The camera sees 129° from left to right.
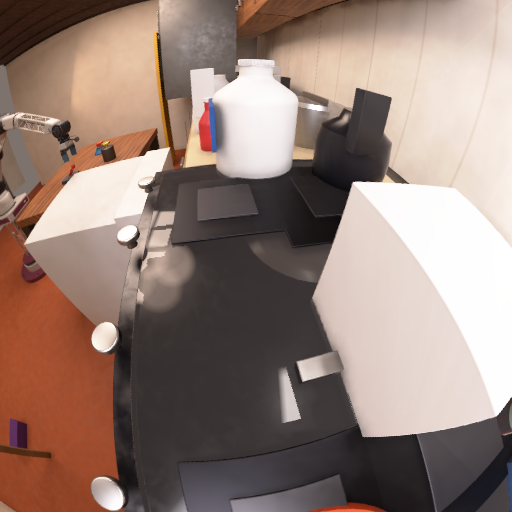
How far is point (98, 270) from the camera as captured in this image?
30.82 inches

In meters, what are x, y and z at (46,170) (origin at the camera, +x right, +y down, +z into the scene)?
(-3.850, -1.571, 2.700)

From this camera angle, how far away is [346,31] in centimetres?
71.7

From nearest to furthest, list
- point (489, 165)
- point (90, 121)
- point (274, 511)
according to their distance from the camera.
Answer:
point (274, 511)
point (489, 165)
point (90, 121)

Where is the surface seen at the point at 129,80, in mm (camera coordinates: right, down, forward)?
(-1829, -2537, 2231)

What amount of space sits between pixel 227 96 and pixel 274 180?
0.259 m

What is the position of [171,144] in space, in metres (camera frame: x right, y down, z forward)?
(-1.175, -1.550, 2.753)

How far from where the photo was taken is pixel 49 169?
271.5 cm

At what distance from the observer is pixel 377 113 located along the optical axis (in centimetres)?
39.2

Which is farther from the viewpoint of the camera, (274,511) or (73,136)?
(73,136)

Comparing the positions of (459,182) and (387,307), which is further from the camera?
(459,182)

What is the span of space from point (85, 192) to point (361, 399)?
3.861 ft

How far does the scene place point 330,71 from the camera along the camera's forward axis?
1005 mm

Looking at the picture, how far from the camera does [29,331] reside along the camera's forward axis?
1.113 metres

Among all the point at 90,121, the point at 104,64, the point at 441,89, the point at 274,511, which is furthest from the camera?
the point at 90,121

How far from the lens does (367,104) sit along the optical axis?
0.375 m

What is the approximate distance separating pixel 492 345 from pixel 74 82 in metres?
4.319

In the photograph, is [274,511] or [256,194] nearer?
[274,511]

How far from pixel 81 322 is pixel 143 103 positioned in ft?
10.100

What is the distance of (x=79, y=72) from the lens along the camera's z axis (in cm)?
181.9

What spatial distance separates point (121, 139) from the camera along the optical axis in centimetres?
145.2

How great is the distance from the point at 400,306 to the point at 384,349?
2.01 inches

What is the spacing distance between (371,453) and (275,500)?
131 mm
